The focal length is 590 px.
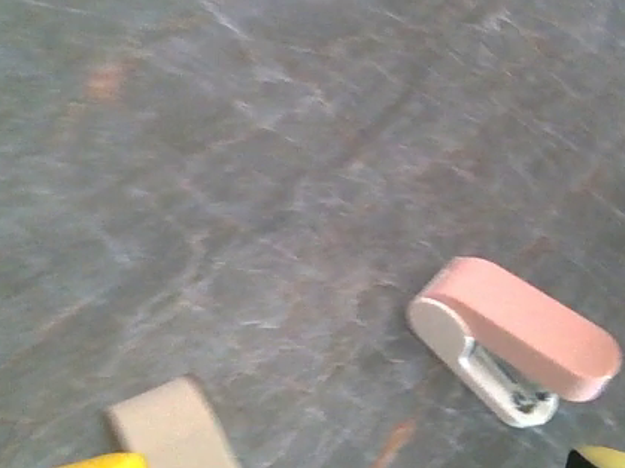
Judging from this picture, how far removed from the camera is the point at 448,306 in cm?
19.8

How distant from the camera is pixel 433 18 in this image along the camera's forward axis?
0.983 ft

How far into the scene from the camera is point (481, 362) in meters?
0.208

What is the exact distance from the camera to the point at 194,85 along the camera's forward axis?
0.238 m

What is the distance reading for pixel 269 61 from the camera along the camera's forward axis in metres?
0.255

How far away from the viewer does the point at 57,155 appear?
0.208m

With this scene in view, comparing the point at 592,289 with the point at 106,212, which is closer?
the point at 106,212

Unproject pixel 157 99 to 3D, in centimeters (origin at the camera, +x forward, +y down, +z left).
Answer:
(23.0, -5.1, 5.9)

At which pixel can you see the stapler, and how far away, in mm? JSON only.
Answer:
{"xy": [518, 337], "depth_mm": 182}

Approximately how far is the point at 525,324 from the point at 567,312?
0.016 metres

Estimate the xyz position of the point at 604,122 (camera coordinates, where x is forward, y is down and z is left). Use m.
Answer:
(0.305, -0.059, -0.156)

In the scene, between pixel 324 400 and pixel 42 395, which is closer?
pixel 42 395

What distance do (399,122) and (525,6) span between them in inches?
5.20

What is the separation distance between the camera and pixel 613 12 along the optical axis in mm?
354

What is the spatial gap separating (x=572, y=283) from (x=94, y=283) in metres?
0.192

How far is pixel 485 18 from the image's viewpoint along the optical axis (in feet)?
1.027

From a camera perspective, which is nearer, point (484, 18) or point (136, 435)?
point (136, 435)

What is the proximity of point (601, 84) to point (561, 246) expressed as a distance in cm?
11.9
